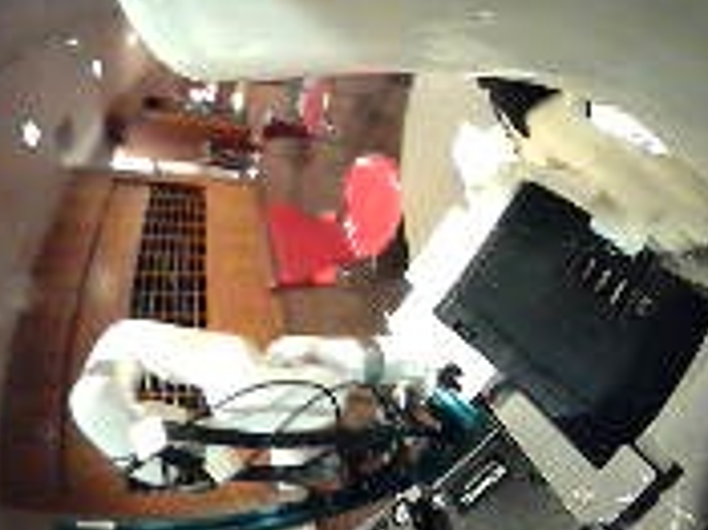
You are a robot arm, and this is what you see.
is the point at (418, 196) more distant from the lens than the point at (228, 244)
Answer in JSON. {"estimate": false}
Assess if the point at (103, 220) is at a larger distance from the camera than the point at (91, 297). Answer in JSON. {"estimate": true}
4 ft: is the point at (349, 507) farther than that from the camera? Answer in JSON. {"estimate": false}
Please tell me the depth of the point at (62, 248) as seen from the camera. [feet] Answer in JSON. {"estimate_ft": 8.8}
I'd like the distance from the camera to the point at (204, 216). [feet] Answer in JSON. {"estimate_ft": 12.0}
I need the actual distance from the point at (228, 244) to the point at (418, 196), not the on-screen one. [feet] Answer in JSON. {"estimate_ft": 11.4}
